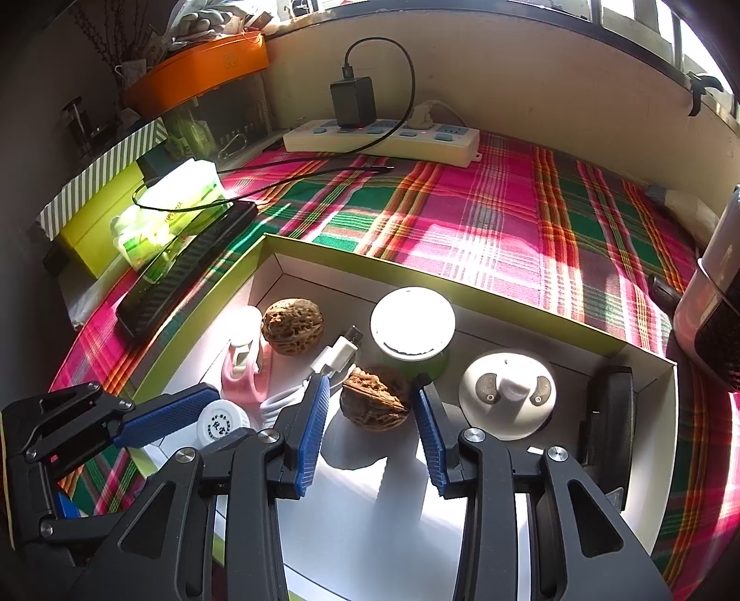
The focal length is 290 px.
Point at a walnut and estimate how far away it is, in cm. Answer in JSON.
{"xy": [291, 322], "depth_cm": 13.0}
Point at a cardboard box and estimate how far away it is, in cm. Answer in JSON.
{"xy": [371, 518], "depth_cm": 9.6}
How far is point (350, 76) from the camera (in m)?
0.263
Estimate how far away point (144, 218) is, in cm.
21.5
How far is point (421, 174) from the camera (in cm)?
25.3
